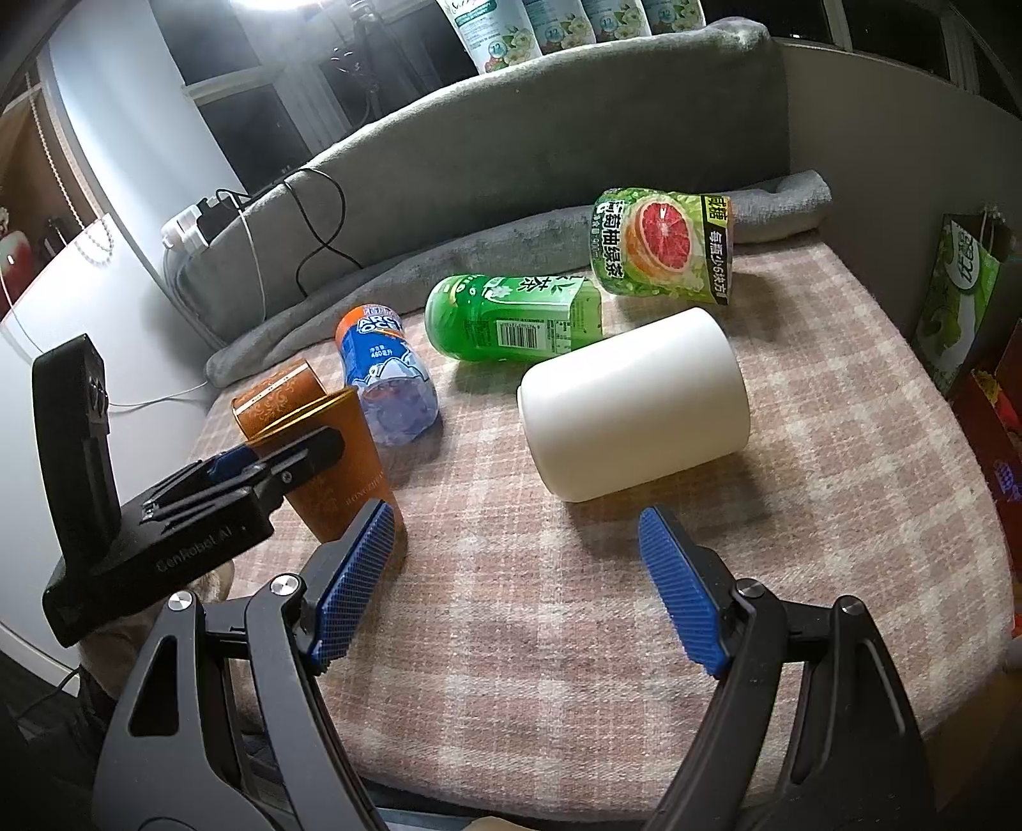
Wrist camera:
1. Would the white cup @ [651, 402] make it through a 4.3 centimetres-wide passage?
nope
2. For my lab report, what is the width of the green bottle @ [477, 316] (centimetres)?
Close to 5.6 centimetres.
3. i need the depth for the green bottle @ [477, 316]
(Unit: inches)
Around 10.1 inches.
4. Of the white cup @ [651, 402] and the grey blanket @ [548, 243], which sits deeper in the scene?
The grey blanket lies farther out.
